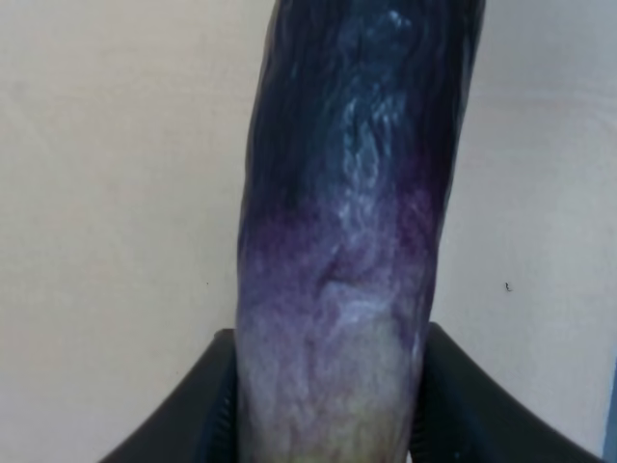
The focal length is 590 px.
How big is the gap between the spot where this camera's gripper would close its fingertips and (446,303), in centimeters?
21.2

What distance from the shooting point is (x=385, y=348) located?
0.08m

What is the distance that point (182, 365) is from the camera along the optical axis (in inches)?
13.64

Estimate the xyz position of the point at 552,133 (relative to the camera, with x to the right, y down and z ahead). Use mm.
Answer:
(129, -53, 316)

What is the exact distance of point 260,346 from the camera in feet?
0.27

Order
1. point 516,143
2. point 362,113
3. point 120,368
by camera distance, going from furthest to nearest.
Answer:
point 120,368, point 516,143, point 362,113

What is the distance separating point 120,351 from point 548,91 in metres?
0.28

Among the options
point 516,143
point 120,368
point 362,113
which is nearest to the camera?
point 362,113

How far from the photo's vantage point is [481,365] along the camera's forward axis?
31.5 cm

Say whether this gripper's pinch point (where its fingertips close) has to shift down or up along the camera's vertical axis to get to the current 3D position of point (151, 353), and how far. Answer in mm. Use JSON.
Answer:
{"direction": "down", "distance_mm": 44}

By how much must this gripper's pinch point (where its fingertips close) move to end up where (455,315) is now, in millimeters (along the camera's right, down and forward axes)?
(74, 17, 199)

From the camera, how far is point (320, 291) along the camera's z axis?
0.252ft

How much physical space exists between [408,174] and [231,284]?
277mm

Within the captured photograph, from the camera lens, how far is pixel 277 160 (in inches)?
3.10

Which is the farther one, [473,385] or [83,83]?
[83,83]

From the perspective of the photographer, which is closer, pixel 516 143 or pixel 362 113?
pixel 362 113

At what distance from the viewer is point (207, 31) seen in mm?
357

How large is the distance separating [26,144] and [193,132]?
0.11 meters

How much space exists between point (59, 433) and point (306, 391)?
0.33 metres

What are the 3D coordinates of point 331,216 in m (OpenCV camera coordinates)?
(0.003, -0.002, 0.076)

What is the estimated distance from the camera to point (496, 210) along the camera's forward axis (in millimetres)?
319

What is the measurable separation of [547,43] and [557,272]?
0.404ft

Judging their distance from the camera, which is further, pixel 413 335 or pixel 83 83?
pixel 83 83

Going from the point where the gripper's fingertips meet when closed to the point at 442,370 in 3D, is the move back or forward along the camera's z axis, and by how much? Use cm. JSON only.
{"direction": "back", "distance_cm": 2.4}

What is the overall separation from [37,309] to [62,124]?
116 millimetres

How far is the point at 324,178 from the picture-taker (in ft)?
0.25

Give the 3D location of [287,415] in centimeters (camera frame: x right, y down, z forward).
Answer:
(-0.3, 2.5, 8.0)
